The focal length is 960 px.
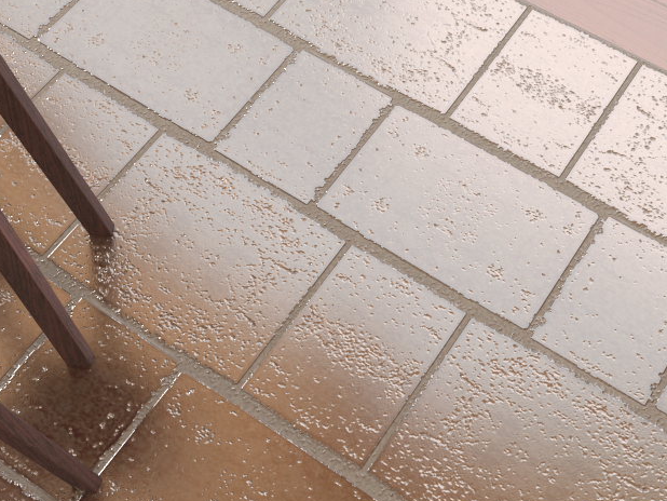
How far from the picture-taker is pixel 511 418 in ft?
6.26

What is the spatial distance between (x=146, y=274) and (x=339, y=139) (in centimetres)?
55

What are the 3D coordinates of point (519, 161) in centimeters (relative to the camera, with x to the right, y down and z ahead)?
(42, -20, 221)

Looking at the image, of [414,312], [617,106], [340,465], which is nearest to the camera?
[340,465]

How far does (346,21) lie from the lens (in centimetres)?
239

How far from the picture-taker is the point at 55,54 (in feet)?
7.55

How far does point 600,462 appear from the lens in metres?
1.87

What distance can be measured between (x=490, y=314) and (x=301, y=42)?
829mm

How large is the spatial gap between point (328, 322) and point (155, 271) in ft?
1.27

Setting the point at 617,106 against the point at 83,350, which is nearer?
the point at 83,350

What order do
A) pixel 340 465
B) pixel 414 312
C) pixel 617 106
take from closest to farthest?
1. pixel 340 465
2. pixel 414 312
3. pixel 617 106

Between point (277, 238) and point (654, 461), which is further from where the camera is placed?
point (277, 238)

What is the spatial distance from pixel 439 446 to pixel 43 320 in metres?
0.80

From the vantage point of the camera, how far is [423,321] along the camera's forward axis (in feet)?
6.57

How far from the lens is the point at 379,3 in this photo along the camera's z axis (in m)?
2.42

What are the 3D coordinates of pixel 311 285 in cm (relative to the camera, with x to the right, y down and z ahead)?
(-5, 7, 203)

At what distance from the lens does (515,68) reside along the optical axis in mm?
2339

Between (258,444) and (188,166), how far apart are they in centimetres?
67

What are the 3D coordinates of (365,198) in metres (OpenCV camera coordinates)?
(0.07, -0.12, 2.14)

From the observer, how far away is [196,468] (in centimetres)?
183

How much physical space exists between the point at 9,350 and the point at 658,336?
1.34 metres

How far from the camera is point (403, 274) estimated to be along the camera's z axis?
2.05m
